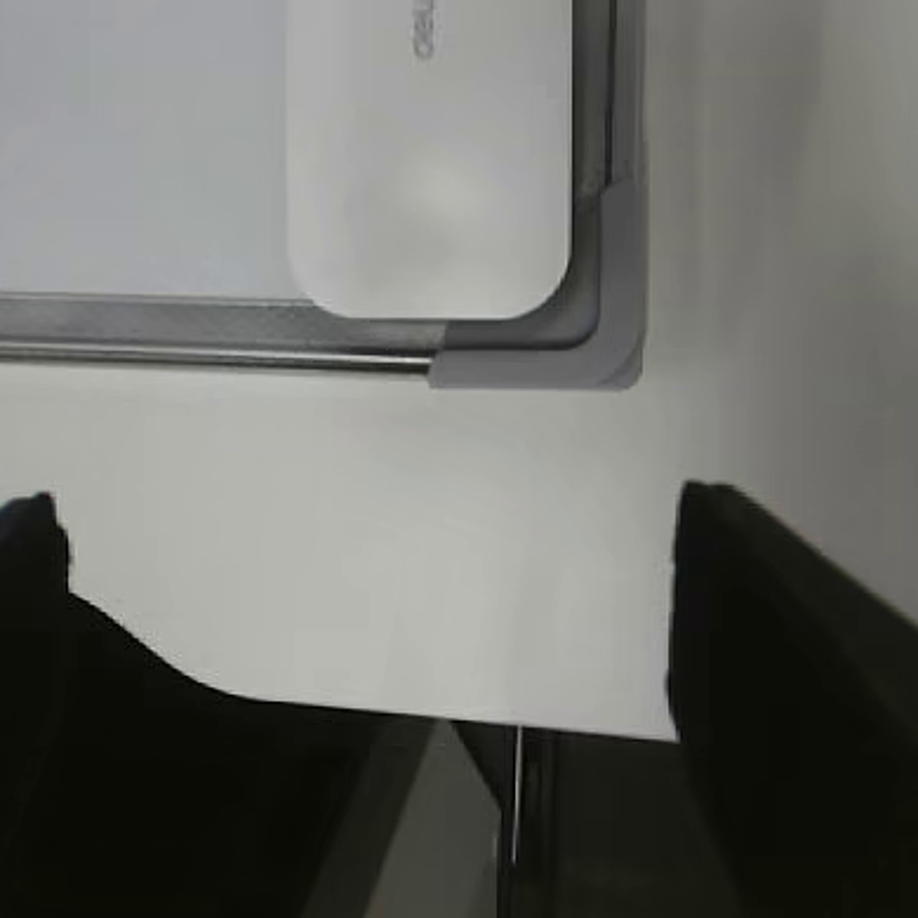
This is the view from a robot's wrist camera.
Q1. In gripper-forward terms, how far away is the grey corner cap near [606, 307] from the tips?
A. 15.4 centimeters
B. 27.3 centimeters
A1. A

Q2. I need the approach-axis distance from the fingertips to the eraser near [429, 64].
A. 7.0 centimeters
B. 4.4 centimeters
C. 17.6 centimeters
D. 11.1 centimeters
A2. C

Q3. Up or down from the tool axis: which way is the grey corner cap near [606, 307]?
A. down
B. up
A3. A

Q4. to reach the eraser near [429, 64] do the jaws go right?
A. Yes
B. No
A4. A

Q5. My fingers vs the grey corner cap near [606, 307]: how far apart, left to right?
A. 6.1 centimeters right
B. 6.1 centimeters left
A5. A

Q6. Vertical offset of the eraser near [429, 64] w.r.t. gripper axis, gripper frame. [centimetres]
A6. 1.6 centimeters up

